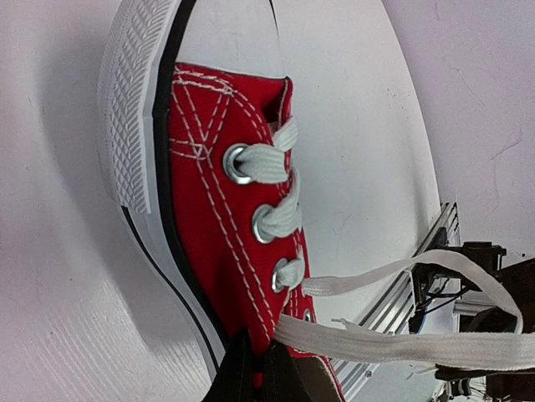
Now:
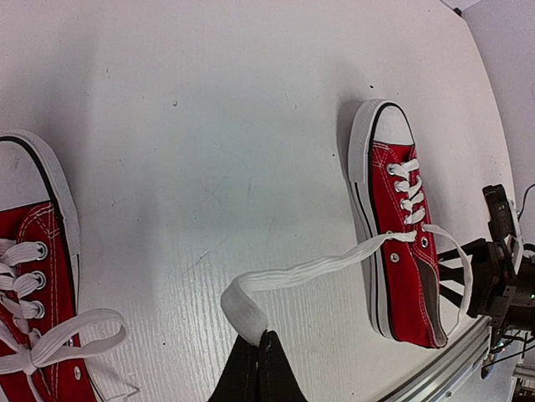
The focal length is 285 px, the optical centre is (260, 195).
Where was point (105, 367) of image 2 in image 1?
out of view
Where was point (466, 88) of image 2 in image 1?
[344, 14]
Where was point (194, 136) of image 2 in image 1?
out of view
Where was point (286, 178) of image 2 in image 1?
[40, 214]
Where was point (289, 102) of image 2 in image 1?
[34, 108]
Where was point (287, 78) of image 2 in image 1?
[32, 75]
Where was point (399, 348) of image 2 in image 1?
hidden
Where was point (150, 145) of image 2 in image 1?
out of view
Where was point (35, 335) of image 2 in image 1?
on the gripper
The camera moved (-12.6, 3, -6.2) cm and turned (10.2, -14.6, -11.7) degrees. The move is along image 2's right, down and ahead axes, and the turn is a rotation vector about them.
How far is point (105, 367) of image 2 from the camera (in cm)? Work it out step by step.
Match in image 1: out of view, so can't triangulate
Depth by eye: about 15.9 cm
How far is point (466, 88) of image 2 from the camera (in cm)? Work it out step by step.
Match in image 1: (344, 14)
Lens distortion: too large to triangulate
Depth by eye: about 44.1 cm
